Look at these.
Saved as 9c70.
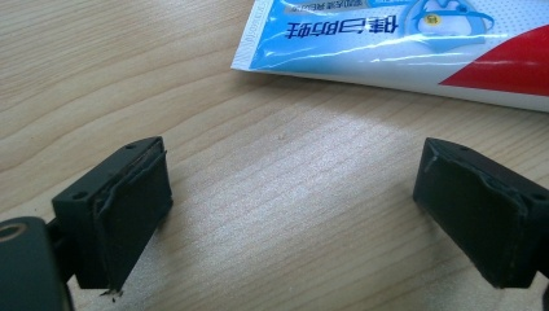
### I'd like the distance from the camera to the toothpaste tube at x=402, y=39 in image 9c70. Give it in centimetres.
10.1

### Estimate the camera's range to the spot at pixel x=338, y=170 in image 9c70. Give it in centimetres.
10.6

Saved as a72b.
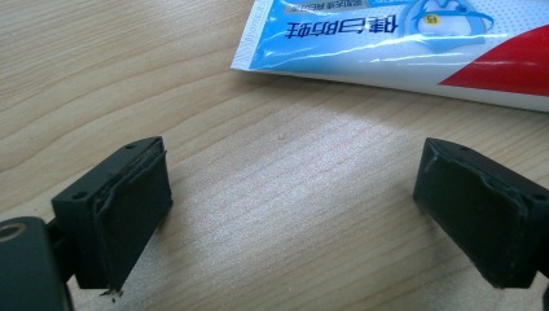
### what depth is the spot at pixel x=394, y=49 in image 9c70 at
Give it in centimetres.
10.2

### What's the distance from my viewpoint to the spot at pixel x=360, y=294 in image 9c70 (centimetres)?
8.9

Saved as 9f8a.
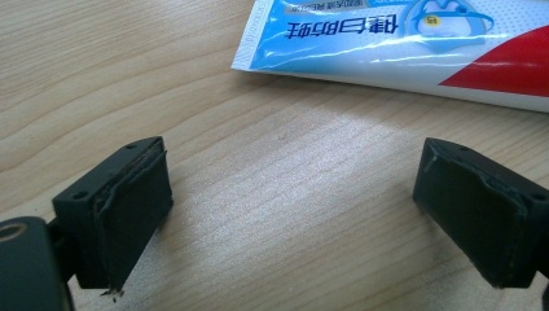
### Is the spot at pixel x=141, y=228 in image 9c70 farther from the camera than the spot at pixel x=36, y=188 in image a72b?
nope

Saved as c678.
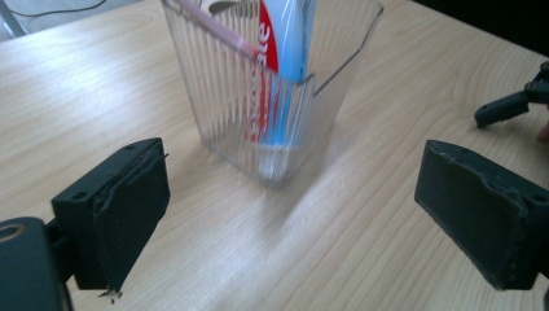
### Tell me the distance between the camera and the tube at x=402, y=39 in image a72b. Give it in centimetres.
10.1

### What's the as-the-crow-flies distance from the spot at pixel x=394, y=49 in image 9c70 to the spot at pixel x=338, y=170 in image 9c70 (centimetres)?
4.8

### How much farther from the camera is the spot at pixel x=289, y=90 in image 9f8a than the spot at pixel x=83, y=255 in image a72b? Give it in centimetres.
5.9

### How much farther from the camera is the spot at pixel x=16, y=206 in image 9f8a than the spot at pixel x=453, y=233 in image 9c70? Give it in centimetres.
2.3

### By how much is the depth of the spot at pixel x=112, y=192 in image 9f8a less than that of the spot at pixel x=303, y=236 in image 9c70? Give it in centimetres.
3.3

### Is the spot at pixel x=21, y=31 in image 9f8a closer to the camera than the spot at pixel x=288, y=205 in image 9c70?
nope

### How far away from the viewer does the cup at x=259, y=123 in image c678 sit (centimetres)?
17.3

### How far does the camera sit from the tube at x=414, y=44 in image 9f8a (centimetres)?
10.1

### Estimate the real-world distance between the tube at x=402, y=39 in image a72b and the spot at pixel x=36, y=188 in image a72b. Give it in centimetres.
14.3

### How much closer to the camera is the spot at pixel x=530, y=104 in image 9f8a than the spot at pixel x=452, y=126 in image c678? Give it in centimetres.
17.0

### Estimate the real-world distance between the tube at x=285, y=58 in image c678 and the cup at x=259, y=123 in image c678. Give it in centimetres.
4.4

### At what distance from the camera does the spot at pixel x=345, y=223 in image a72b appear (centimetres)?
9.8

